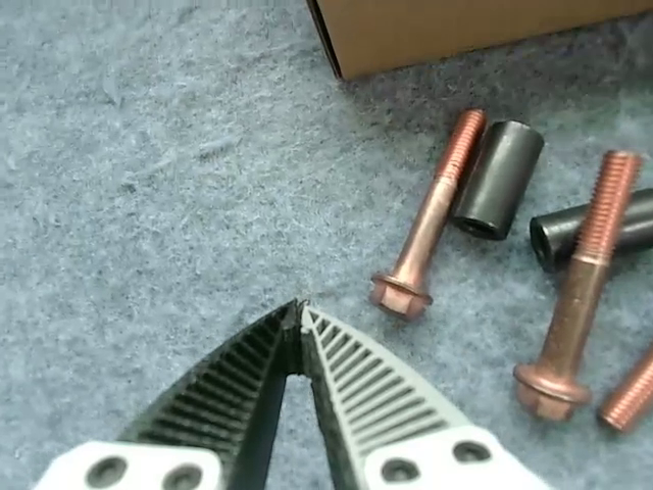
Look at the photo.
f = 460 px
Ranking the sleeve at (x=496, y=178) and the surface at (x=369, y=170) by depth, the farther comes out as the surface at (x=369, y=170).
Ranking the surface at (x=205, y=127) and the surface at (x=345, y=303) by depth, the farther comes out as the surface at (x=205, y=127).
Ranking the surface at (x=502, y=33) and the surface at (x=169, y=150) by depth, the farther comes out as the surface at (x=169, y=150).
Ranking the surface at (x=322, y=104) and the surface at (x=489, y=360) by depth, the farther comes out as the surface at (x=322, y=104).
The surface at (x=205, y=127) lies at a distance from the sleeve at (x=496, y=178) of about 0.11 meters.
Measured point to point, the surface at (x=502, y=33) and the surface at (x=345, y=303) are 0.11 meters apart.
